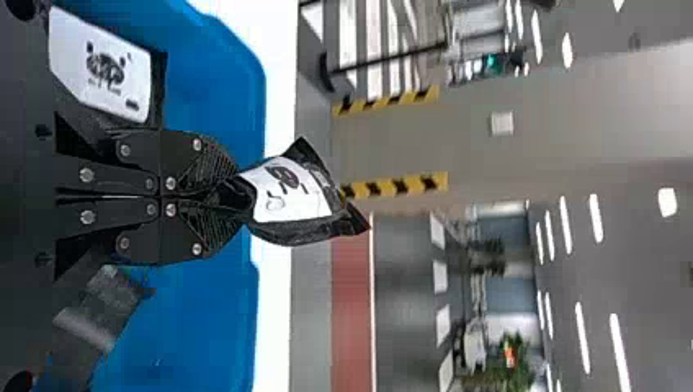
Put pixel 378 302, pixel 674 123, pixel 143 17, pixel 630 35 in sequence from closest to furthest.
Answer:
1. pixel 143 17
2. pixel 674 123
3. pixel 378 302
4. pixel 630 35

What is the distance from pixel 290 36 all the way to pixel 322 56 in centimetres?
217.3

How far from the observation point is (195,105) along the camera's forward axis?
0.34m

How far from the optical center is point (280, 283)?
1.554ft

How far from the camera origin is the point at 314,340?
2072mm

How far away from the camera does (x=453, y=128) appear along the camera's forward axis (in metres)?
2.26

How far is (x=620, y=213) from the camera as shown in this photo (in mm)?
3983

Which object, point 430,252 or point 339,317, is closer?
point 339,317

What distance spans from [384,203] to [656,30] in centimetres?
302.4

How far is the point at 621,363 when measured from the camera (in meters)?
4.14

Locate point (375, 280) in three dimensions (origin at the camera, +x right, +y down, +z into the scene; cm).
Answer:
(21.1, 76.1, 315.6)

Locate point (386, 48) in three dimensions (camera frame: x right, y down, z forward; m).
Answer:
(0.437, -1.820, 4.390)

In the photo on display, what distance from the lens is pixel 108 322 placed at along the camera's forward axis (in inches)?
8.84

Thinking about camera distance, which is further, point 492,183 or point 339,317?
point 339,317

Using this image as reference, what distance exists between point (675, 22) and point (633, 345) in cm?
327.1

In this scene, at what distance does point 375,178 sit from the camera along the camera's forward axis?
2.38 m

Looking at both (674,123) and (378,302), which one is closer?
(674,123)

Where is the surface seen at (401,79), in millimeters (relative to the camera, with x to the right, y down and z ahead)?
(707, -1639, 5024)

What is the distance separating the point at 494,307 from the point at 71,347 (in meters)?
8.89

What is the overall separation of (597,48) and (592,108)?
3109mm

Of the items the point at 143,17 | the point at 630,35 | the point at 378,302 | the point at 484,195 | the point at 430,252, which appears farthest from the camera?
the point at 430,252

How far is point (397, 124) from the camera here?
241.1cm

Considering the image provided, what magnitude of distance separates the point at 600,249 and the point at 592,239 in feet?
0.77
